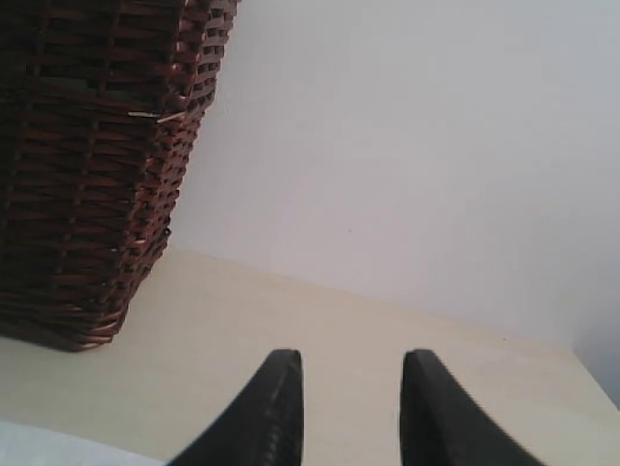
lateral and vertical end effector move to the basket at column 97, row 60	Left by 6.4 in / up by 1.6 in
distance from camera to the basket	15.2 in
